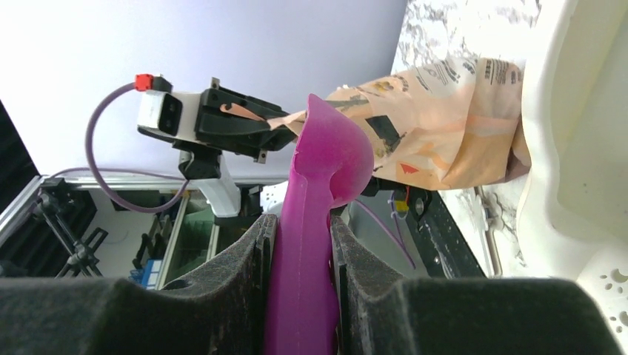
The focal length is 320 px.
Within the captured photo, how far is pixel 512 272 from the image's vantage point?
0.365 m

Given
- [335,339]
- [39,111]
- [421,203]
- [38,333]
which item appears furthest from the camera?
[39,111]

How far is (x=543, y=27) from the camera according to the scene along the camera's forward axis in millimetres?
155

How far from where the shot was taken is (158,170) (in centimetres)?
91.3

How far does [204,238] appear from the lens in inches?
103.06

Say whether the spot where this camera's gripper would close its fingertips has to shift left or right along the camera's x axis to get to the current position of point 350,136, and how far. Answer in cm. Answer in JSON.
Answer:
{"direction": "right", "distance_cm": 2.5}

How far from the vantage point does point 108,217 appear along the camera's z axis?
122.48 inches

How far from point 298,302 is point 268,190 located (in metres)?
0.605

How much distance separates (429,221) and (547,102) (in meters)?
0.416

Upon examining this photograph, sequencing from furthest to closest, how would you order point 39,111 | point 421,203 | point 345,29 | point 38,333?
1. point 39,111
2. point 345,29
3. point 421,203
4. point 38,333

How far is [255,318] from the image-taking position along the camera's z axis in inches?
3.41

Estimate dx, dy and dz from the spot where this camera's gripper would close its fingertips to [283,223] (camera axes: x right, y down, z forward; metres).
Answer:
(-0.008, -0.001, -0.018)

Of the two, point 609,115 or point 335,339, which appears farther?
point 609,115

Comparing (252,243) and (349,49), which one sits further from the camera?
(349,49)

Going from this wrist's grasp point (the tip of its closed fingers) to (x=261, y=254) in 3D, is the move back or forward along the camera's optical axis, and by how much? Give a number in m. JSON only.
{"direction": "back", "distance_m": 0.053}

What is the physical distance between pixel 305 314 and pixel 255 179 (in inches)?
35.28

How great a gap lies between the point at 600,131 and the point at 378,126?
0.488ft

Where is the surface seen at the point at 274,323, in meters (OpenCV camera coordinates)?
(-0.012, 0.043, 0.095)

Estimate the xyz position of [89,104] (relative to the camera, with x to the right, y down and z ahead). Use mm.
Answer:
(-550, -183, 774)

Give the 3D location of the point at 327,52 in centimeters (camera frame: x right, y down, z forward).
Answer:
(2.8, -29.7, 74.7)

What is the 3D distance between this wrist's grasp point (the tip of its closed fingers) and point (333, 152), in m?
0.044

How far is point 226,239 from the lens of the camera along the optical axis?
8.295ft

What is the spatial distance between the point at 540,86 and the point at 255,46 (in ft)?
2.183

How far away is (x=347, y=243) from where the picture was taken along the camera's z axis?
10.2 centimetres

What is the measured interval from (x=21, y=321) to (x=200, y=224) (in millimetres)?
2853

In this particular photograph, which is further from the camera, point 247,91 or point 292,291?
point 247,91

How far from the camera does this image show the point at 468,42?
17.49 inches
